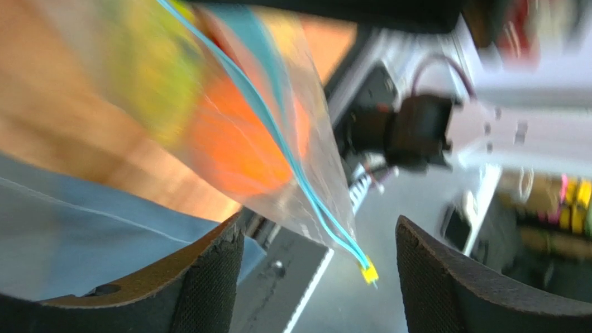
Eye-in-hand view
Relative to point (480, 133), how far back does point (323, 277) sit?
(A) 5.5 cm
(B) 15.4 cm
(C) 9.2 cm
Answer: (B) 15.4 cm
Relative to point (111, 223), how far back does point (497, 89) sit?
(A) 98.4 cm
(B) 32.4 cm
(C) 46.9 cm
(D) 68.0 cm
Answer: (C) 46.9 cm
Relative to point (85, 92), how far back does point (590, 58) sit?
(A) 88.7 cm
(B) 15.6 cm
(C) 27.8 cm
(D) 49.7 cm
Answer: (C) 27.8 cm
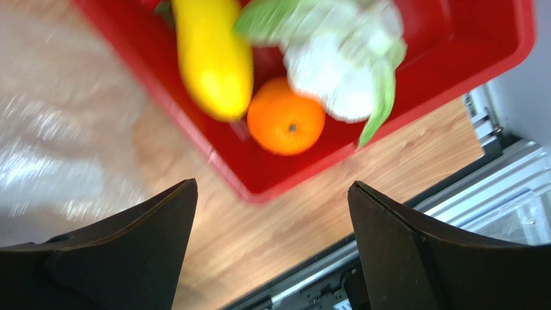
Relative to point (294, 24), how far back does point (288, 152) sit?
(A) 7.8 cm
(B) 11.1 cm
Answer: (A) 7.8 cm
